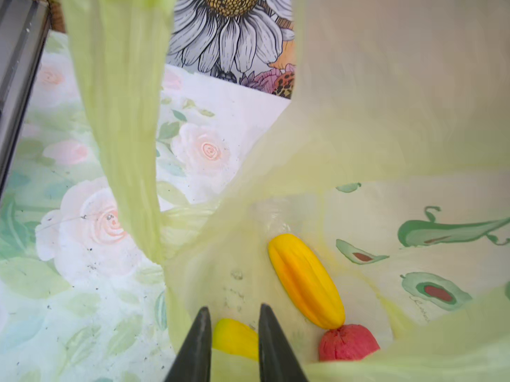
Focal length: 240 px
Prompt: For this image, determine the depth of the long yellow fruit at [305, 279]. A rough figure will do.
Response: 298 millimeters

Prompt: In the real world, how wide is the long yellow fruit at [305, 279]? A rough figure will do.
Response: 57 millimeters

